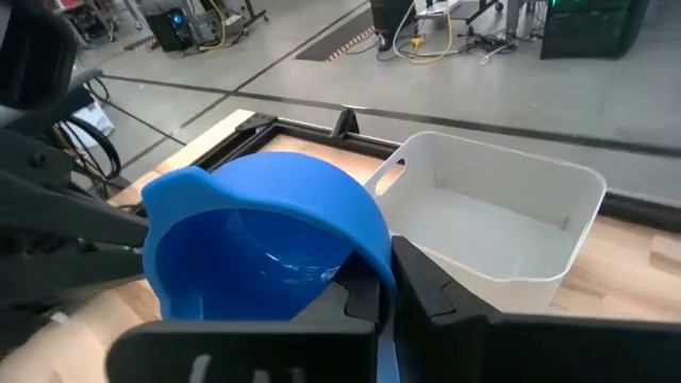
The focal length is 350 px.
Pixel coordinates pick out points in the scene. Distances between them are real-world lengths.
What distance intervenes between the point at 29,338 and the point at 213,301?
1.521ft

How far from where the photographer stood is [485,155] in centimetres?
37.2

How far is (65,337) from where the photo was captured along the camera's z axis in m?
0.400

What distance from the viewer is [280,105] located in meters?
2.790

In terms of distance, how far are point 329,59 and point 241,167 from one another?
3464mm

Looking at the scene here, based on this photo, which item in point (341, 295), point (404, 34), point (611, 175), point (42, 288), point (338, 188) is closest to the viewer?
point (341, 295)

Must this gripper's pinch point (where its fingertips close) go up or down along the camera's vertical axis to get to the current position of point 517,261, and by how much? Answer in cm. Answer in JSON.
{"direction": "down", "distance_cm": 4.9}

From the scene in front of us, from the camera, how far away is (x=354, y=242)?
8.2 cm

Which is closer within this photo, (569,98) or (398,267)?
(398,267)

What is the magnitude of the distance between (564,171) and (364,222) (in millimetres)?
305

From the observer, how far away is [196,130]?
2.812 m

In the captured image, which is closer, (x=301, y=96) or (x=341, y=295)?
(x=341, y=295)

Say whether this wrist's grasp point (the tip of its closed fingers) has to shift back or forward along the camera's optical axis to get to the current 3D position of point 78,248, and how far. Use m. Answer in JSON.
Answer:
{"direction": "forward", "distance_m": 0.030}

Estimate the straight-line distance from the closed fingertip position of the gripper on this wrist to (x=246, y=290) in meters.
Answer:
0.054

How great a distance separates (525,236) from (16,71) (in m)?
0.408

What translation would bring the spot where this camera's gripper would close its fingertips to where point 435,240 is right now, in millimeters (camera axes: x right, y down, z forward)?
(89, 34, 280)

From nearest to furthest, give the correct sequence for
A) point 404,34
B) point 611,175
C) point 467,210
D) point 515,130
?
point 467,210 < point 611,175 < point 515,130 < point 404,34

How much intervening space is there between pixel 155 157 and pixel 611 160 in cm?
289.7

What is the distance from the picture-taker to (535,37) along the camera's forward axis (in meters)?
2.640

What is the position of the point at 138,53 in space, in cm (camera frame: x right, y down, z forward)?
(-301.3, -203.5, 494.7)

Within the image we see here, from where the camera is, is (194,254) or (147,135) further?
(147,135)

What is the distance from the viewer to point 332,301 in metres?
0.066

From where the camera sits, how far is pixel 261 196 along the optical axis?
0.268 ft

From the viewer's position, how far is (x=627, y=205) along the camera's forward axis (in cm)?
34.8

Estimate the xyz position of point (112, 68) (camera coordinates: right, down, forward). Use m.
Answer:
(-3.210, -1.718, 4.669)

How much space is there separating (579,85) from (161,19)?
4.591 meters

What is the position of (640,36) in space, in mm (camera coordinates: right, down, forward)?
(2065, -1112, 2411)
